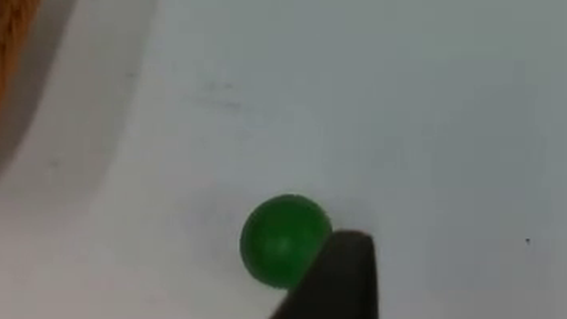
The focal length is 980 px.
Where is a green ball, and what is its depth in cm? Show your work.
Location: (288, 228)
Edge pixels: (256, 276), (307, 199)
Apparent span = sqrt((307 - 256)**2 + (276 - 199)**2) = 92 px
Actual span ~ 4.3 cm
Distance from the camera = focal length * actual span / apparent span = 980 * 4.3 / 92 = 45.8 cm
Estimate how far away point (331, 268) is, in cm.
10.3
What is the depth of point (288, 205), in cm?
47.2
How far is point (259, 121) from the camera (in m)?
0.544
